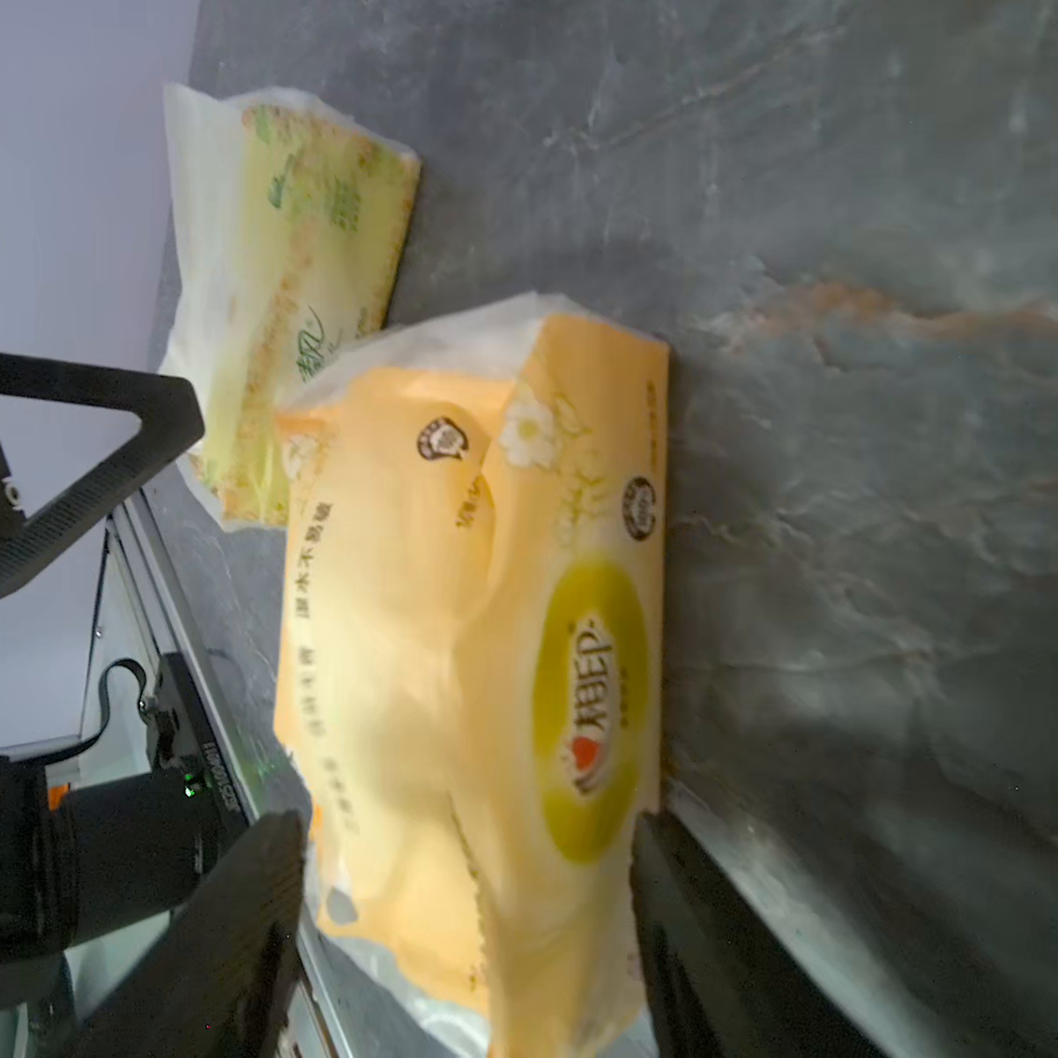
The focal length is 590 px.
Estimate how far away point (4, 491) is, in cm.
15.6
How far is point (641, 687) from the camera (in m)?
0.102
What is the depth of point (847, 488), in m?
0.095
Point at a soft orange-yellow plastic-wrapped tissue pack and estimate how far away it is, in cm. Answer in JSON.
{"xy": [472, 446], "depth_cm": 8.9}
